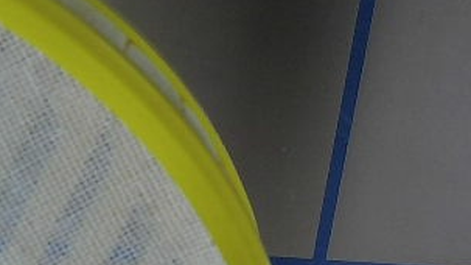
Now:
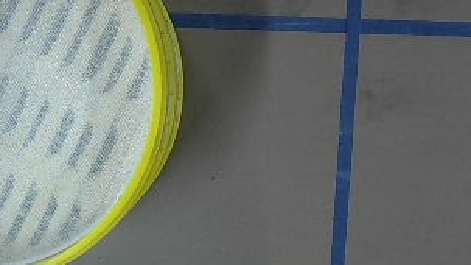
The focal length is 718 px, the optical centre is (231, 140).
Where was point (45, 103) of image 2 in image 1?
out of view
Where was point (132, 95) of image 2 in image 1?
out of view
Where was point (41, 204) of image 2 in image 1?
out of view
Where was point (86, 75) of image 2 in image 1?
out of view
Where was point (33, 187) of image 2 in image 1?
out of view
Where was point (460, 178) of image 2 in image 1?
hidden
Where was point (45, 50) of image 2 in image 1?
out of view
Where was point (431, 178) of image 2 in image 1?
hidden
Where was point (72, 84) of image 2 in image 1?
out of view
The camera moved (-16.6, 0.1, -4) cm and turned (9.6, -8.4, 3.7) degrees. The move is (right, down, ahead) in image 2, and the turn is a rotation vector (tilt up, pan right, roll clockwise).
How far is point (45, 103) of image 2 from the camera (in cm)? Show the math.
Same point in image 1: out of view, so can't triangulate
Estimated depth ≈ 41.2 cm
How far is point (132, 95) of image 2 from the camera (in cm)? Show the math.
Same point in image 1: out of view, so can't triangulate
Estimated depth ≈ 41.1 cm
